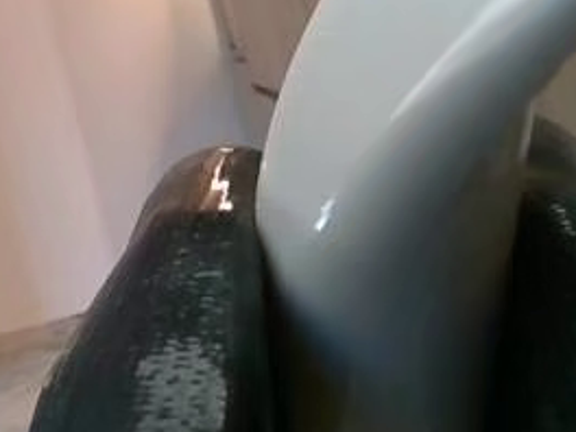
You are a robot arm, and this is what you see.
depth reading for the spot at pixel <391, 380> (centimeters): 7.2
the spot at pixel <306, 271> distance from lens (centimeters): 6.7
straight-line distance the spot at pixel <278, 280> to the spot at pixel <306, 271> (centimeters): 0.3
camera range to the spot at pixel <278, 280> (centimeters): 6.9
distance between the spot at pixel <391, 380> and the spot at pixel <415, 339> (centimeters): 0.5
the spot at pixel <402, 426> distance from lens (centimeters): 7.6
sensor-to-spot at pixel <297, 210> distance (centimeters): 6.6
